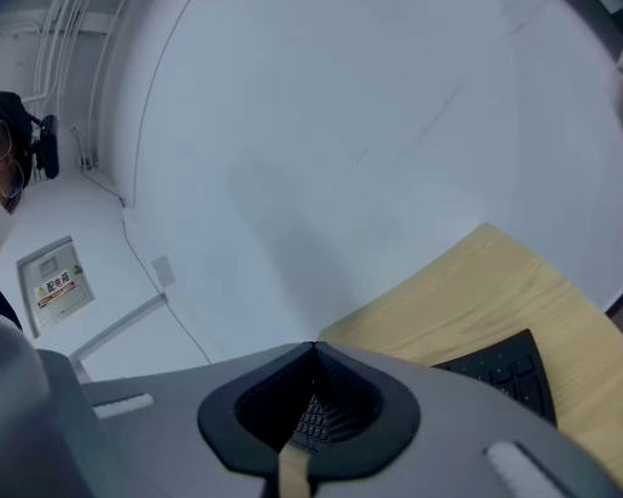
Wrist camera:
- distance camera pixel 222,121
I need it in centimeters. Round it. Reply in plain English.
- From where the picture was taken, pixel 222,121 is about 47 centimeters away.
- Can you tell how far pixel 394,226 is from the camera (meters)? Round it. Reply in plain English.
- The distance from the camera to pixel 394,226 is 0.41 meters.
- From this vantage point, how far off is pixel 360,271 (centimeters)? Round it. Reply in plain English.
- Along the camera's viewing axis, pixel 360,271 is 48 centimeters out.
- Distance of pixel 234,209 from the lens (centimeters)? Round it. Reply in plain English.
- From the lens, pixel 234,209 is about 57 centimeters away.
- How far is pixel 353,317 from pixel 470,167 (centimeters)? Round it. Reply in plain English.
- Pixel 353,317 and pixel 470,167 sit about 49 centimeters from each other.
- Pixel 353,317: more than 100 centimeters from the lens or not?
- no
